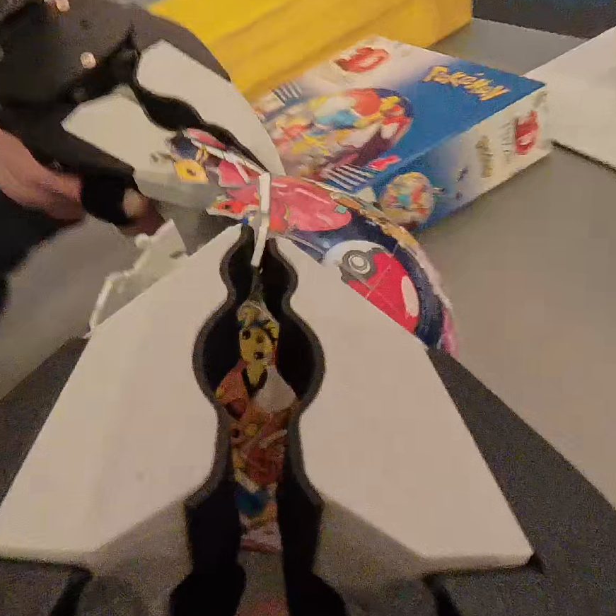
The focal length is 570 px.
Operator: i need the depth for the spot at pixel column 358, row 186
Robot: It's 32 centimeters away.
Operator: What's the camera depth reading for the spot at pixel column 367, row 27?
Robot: Depth: 49 centimeters.
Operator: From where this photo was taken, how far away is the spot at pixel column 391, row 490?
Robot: The depth is 7 centimeters.
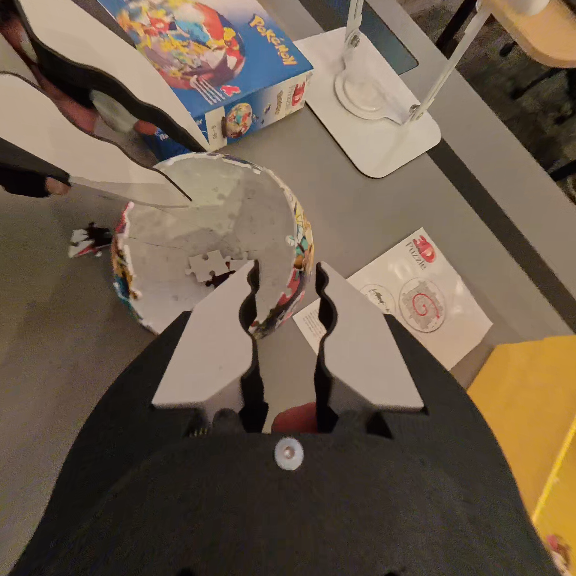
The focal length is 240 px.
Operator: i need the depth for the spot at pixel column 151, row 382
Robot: It's 7 centimeters away.
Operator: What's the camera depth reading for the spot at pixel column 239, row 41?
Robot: Depth: 25 centimeters.
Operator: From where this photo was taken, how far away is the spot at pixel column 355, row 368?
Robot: The depth is 7 centimeters.
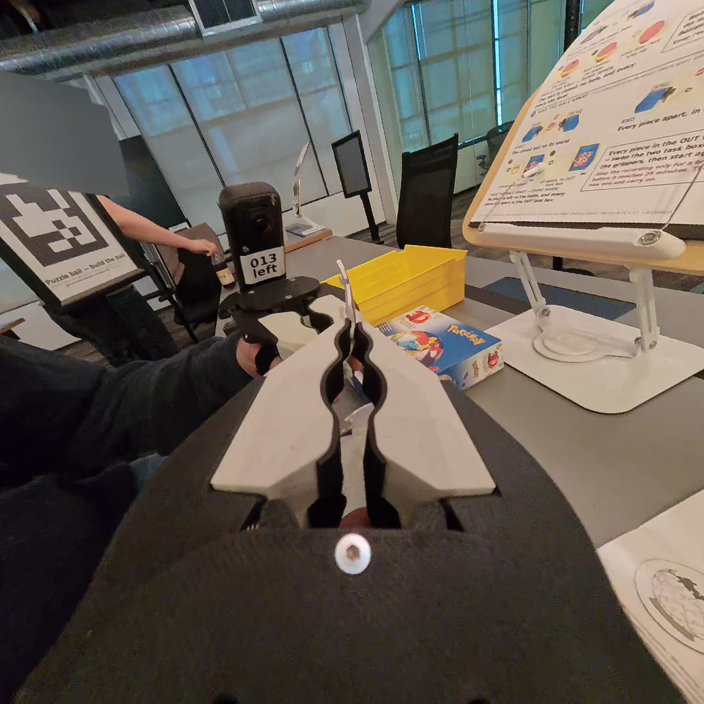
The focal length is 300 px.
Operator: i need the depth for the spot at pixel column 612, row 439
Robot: It's 29 centimeters away.
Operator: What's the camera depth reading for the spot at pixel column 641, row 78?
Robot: Depth: 29 centimeters.
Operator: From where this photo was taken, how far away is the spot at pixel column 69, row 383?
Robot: The depth is 37 centimeters.
